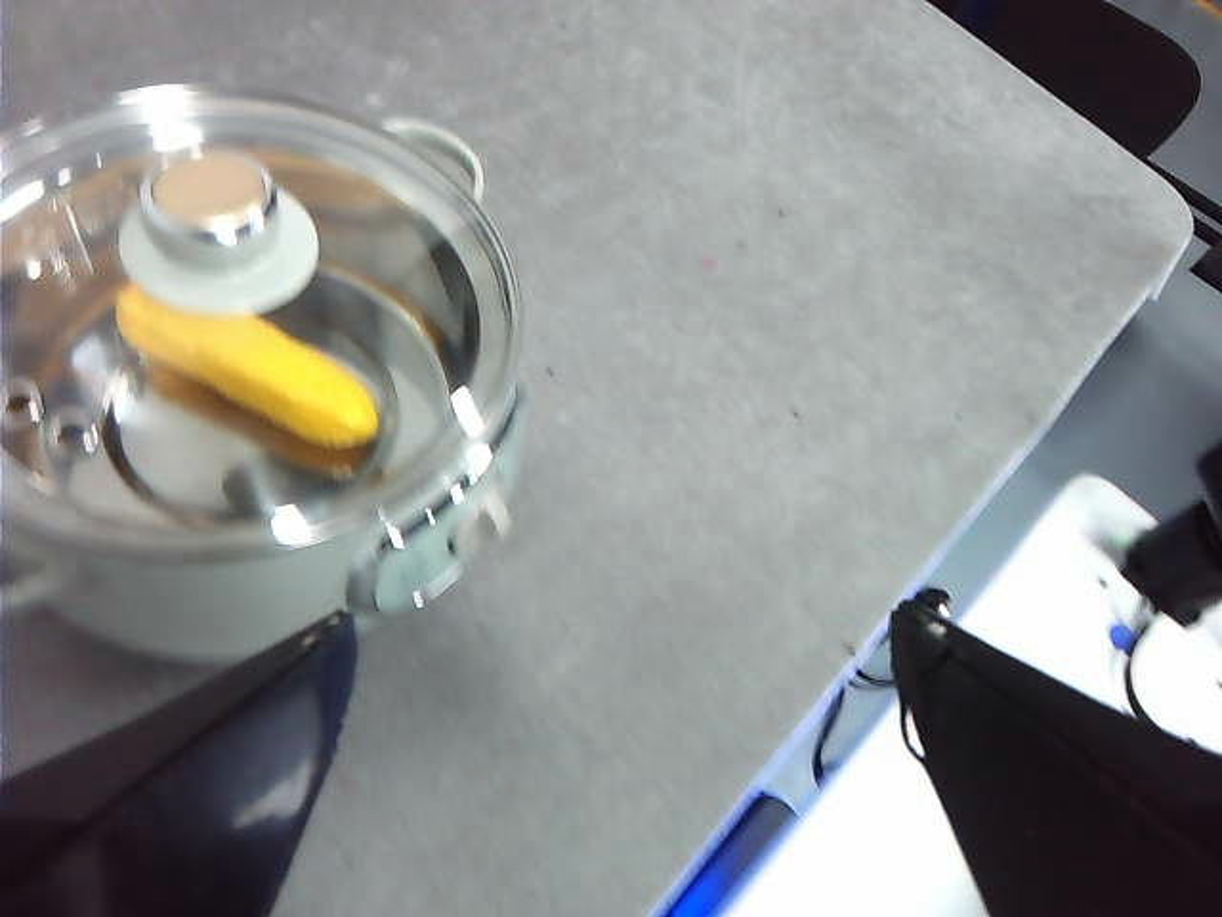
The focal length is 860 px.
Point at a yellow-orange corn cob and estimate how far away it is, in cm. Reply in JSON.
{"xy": [249, 367], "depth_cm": 40.7}
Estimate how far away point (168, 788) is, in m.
0.086
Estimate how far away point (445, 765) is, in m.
0.423
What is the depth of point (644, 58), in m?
0.734
